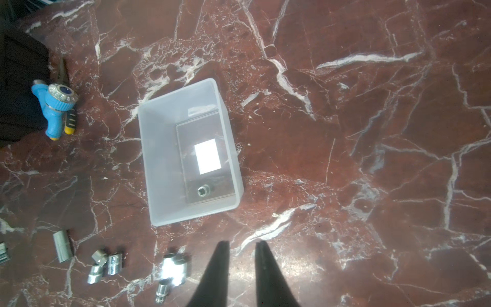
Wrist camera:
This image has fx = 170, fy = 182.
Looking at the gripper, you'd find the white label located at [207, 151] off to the left in this shot.
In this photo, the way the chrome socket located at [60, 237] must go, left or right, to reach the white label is right.
